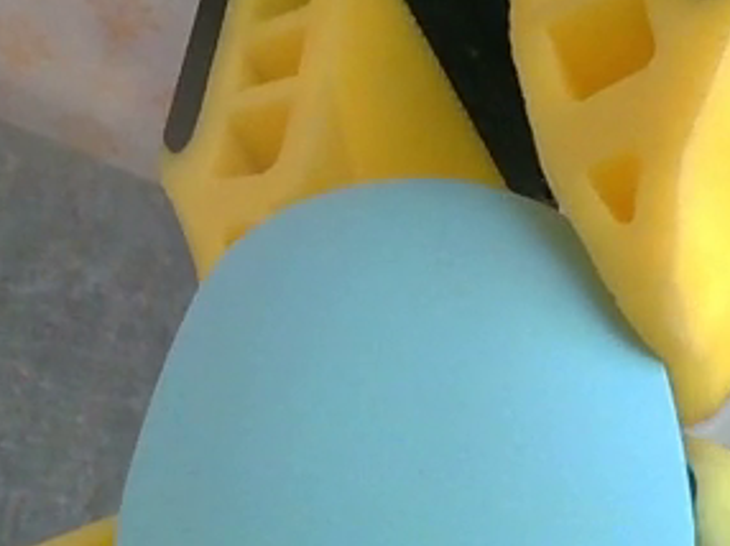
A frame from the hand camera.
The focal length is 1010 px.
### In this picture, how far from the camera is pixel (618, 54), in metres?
Somewhere near 0.097 metres.

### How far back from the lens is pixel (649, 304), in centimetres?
I'd estimate 8.0 centimetres.

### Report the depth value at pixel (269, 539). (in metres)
Roughly 0.067 metres from the viewpoint.

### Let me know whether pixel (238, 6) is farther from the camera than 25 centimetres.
No.

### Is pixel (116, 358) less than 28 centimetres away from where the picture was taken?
No.

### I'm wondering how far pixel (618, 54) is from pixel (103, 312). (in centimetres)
roughly 60.8 centimetres

